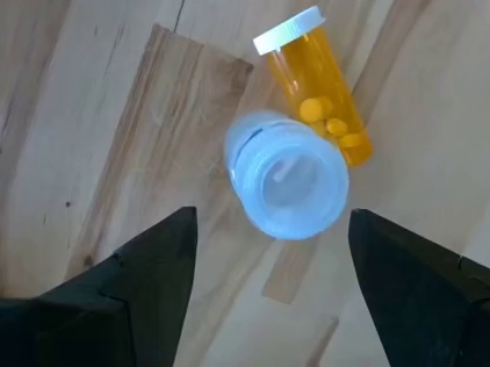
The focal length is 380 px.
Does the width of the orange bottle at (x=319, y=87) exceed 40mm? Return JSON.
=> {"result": false}
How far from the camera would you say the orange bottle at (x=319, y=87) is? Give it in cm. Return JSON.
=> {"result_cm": 15}
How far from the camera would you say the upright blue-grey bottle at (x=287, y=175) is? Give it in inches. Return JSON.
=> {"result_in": 4}
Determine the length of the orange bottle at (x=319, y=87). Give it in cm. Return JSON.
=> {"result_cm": 6}
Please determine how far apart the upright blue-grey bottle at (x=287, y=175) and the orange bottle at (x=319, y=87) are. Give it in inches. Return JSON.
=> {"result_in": 2}
